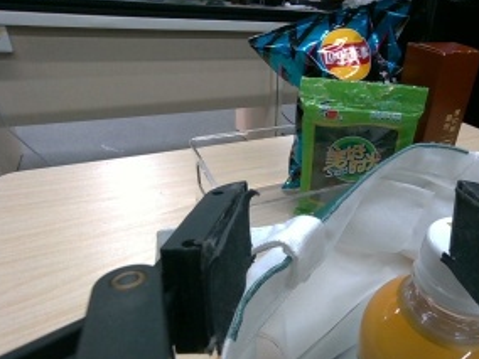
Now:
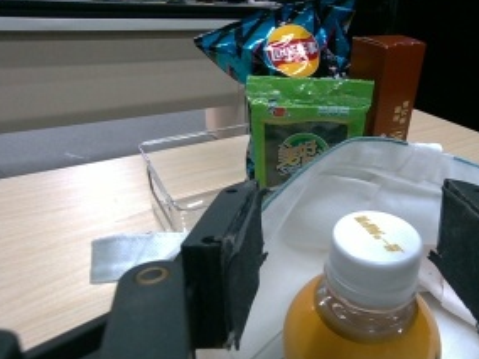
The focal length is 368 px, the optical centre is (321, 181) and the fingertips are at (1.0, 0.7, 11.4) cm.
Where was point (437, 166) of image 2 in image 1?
out of view
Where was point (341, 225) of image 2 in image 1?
[432, 229]
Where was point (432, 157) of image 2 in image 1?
out of view
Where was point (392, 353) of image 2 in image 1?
out of view
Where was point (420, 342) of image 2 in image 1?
out of view
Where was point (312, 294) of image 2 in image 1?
[396, 295]
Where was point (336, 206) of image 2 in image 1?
[388, 211]
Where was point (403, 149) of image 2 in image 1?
[464, 157]
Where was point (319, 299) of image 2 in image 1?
[405, 300]
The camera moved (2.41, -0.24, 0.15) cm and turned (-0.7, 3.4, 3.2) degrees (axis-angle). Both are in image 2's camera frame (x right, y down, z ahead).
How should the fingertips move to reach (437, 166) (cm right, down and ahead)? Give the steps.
Same point in image 1: out of view, so can't triangulate
Estimated depth ≈ 27.6 cm
Right of the camera = (x - centre x) * depth / focal length = (437 - 321) * 27.6 / 368 = 8.7 cm
Down from the camera = (y - centre y) * depth / focal length = (166 - 181) * 27.6 / 368 = -1.1 cm
Offset = (right, down, depth) - fingertips = (8.7, -1.1, 27.6) - (1.0, 0.7, 11.4) = (7.7, -1.8, 16.2) cm
Is that point where the fingertips would close? no
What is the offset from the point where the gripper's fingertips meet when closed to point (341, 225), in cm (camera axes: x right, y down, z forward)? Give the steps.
Same point in image 1: (432, 229)
Lens distortion: small
With the camera's turn undone = (432, 229) rotated by (0.7, -3.4, -3.2) degrees = (411, 218)
Disparity in x = 411 - 341 = 70 px
Pixels from centre = 411 - 321 = 90 px
Depth = (focal length * move right - pixels from centre * move ahead) / disparity = (368 * 2.41 - 90 * 0.15) / 70 = (886.88 - 13.5) / 70 = 873.38 / 70 = 12.5 cm
Right of the camera = (x - centre x) * depth / focal length = (341 - 321) * 12.5 / 368 = 0.7 cm
Down from the camera = (y - centre y) * depth / focal length = (225 - 181) * 12.5 / 368 = 1.5 cm
Offset = (right, down, depth) - fingertips = (0.7, 1.5, 12.5) - (1.0, 0.7, 11.4) = (-0.3, 0.8, 1.1) cm
Is that point where the fingertips would close? maybe
